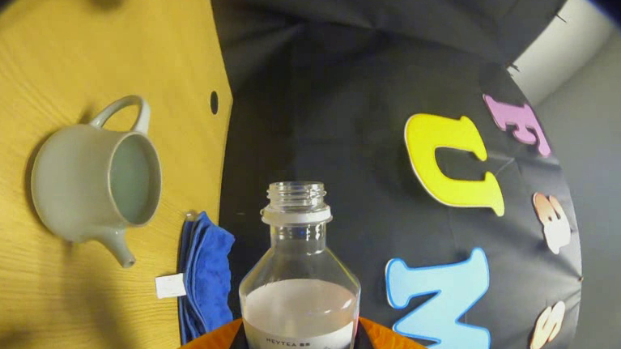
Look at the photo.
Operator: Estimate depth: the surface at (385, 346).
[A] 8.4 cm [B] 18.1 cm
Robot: A
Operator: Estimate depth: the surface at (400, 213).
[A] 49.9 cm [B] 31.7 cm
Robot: A
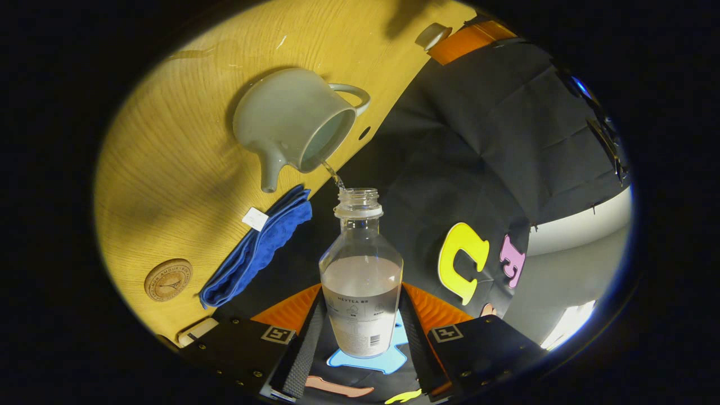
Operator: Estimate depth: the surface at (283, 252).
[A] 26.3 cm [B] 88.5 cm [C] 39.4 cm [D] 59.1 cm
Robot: C
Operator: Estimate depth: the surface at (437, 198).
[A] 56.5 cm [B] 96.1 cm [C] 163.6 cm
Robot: A
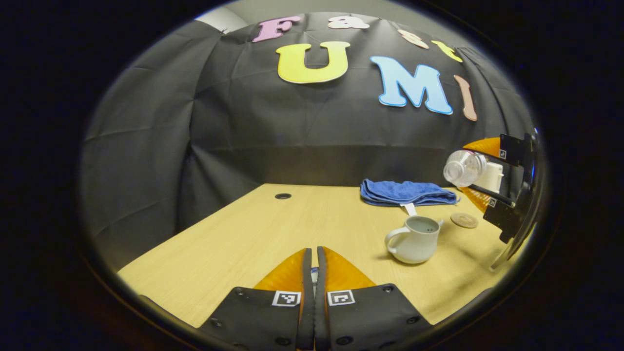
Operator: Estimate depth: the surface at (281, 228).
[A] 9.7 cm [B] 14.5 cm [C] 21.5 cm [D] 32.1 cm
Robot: D
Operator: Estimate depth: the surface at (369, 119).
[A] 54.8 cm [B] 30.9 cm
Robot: A
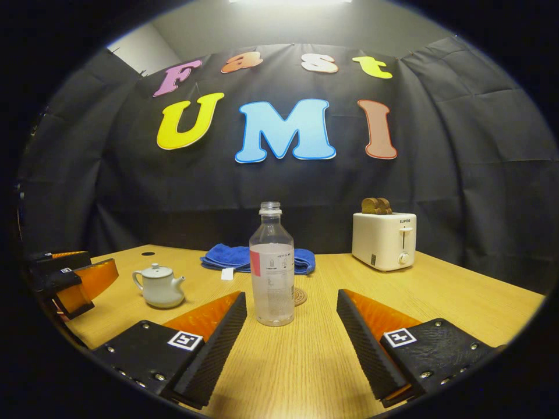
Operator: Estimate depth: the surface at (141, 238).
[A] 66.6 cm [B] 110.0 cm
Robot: A
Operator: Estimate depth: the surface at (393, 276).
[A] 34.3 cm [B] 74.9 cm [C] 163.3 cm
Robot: A
